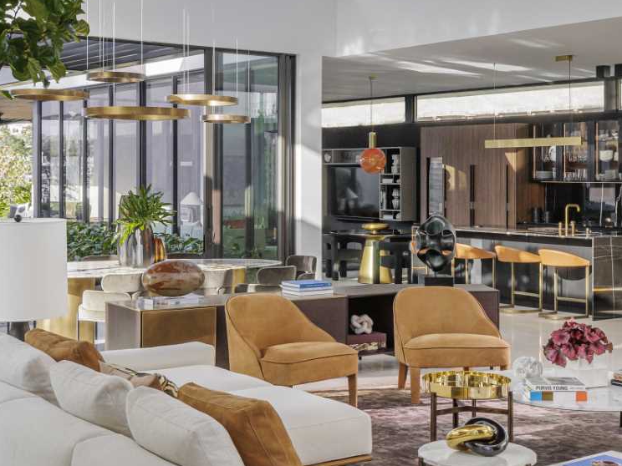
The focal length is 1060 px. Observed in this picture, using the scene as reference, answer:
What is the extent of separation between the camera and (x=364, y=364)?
8.72m

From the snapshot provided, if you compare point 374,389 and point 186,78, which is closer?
point 374,389

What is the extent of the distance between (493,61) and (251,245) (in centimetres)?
372

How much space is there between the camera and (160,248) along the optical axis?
28.0ft

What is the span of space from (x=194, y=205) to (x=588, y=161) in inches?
218

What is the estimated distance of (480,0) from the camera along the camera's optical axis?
418 inches

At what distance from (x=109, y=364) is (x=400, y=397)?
272cm

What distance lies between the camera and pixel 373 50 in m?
12.1

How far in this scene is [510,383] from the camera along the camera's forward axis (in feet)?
17.2

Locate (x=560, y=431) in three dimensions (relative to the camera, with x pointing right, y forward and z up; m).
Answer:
(1.47, 6.22, -1.17)

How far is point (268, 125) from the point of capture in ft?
41.1

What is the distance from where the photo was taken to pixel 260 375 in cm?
643

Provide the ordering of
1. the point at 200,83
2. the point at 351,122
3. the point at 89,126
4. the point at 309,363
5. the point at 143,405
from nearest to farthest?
the point at 143,405 → the point at 309,363 → the point at 200,83 → the point at 89,126 → the point at 351,122

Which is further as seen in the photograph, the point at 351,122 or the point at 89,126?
the point at 351,122

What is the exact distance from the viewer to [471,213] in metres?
15.9

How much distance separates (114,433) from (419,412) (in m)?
3.57

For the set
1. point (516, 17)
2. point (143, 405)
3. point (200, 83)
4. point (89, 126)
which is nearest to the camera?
point (143, 405)

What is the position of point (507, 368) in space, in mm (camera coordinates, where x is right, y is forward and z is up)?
(1318, 7094, -913)

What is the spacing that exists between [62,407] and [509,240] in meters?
10.3

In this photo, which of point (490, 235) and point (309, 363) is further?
point (490, 235)

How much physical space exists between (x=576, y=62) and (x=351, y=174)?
5287mm

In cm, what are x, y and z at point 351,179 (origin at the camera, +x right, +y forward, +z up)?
(68, 1772, 90)

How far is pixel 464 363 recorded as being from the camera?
22.0 feet
